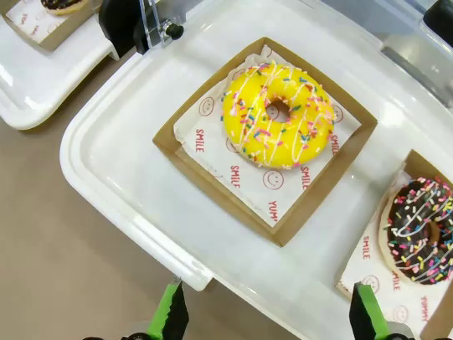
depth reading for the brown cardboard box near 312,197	244 mm
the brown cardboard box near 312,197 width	136 mm
